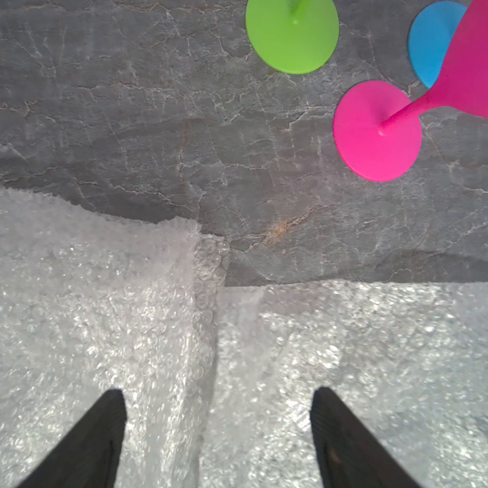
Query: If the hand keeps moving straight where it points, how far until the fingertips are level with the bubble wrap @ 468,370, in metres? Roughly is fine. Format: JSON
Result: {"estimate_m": 0.10}
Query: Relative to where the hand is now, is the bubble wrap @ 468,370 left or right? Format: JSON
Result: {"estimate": "right"}
